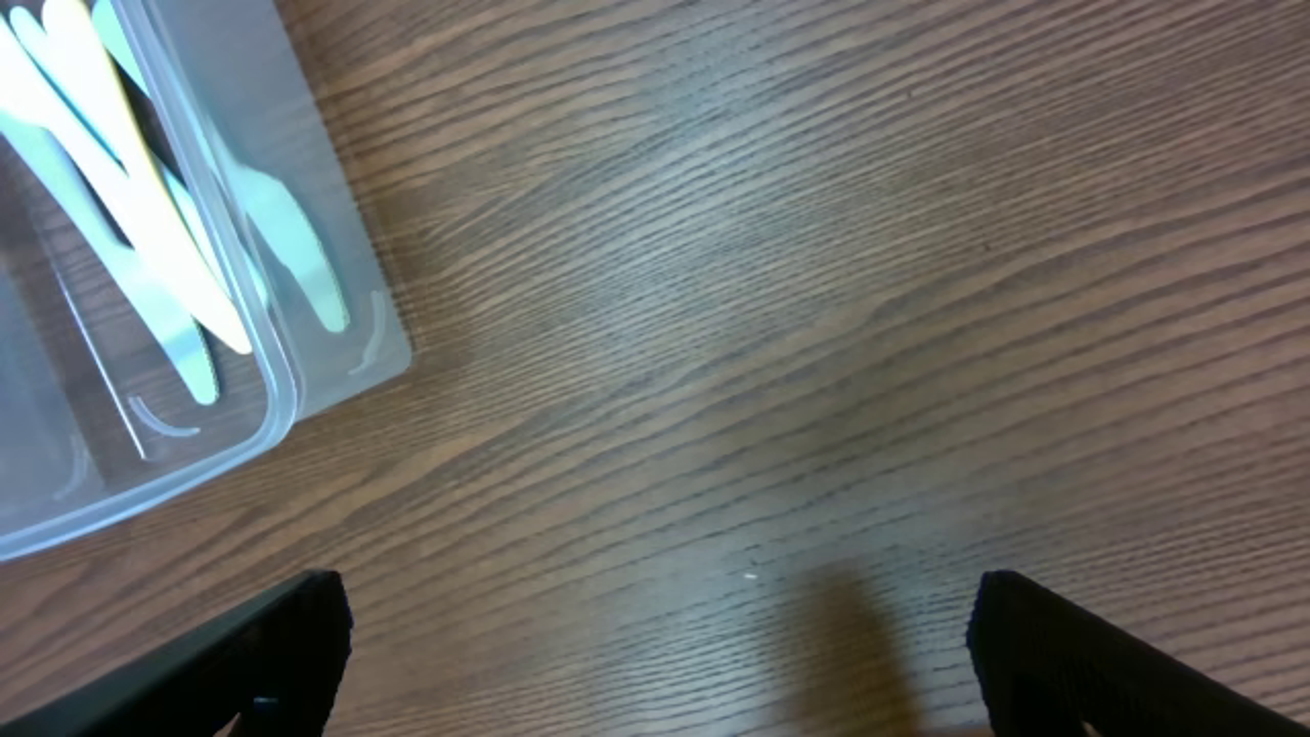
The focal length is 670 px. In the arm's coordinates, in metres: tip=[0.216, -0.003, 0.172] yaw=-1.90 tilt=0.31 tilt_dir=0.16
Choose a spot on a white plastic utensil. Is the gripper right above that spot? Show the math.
White plastic utensil: at (129, 187)
Going straight down, the gripper lands at: (718, 380)
Gap right in the picture ≈ -0.264 m
Gap up in the picture ≈ 0.081 m
Picture right, in the arm's axes = (cos(yaw), sin(yaw)) = (cos(-1.90), sin(-1.90)) = (-0.323, -0.946)
Picture up, in the arm's axes = (-sin(yaw), cos(yaw)) = (0.946, -0.323)
Move = gap right × picture right + gap up × picture up = -0.264 × (-0.323, -0.946) + 0.081 × (0.946, -0.323) = (0.162, 0.224) m
New position = tip + move = (0.216, -0.003) + (0.162, 0.224) = (0.378, 0.221) m
Length of the move = √(0.162² + 0.224²) = 0.276 m
Lined up (within 0.02 m)? 0.276 ≥ 0.02, so no
